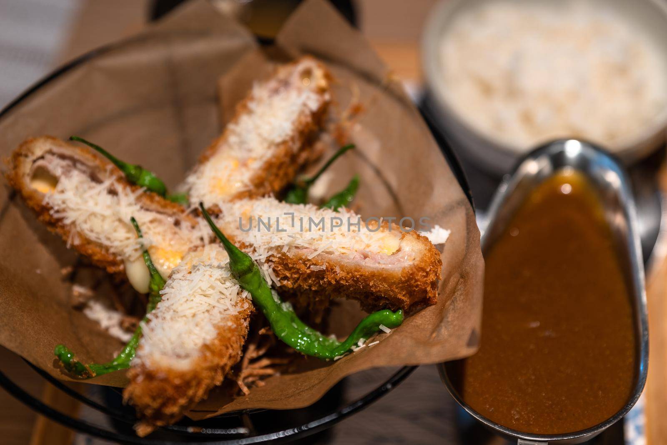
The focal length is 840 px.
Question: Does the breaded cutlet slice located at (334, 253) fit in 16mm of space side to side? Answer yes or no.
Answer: No.

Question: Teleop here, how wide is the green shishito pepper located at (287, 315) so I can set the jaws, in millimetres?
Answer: 11mm.

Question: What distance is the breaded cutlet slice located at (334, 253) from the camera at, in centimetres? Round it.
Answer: 32cm.

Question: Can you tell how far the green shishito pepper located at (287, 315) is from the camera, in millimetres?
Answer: 319mm.

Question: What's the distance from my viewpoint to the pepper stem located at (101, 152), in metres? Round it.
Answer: 0.34m.

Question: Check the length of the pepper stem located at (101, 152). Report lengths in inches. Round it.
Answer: 1in.

